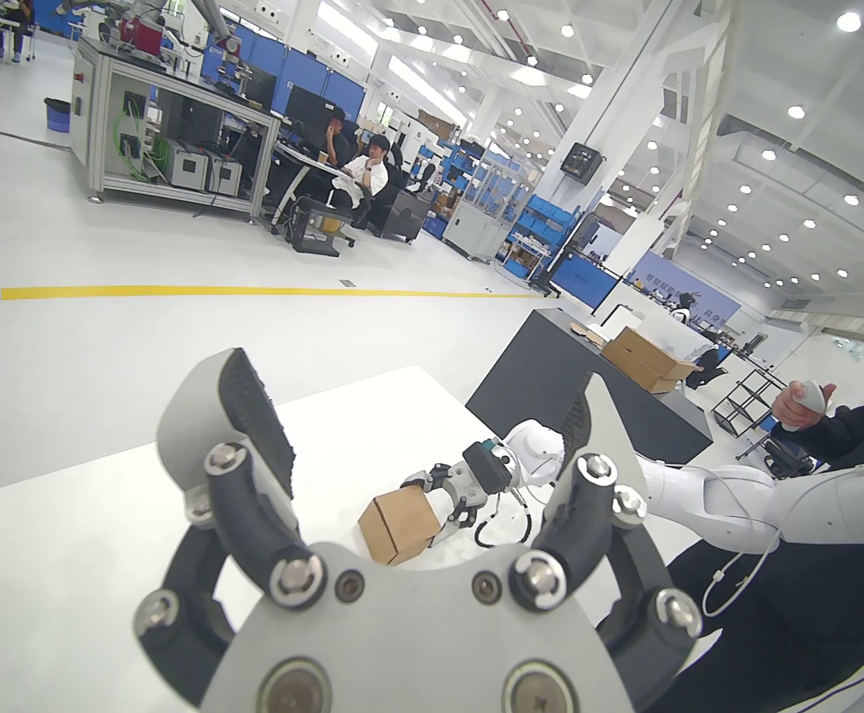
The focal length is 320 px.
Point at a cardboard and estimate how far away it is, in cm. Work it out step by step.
Position in the image: (400, 523)
Edges: (365, 540), (432, 509)
Apparent span = sqrt((432 - 365)^2 + (540 - 509)^2) = 74 px
Physical span ≈ 10.7 cm
Distance from the camera = focal length * physical span / apparent span = 320 * 10.7 / 74 = 46.3 cm
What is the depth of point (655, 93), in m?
4.73
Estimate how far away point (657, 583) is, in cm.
6.6
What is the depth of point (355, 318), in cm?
240.6
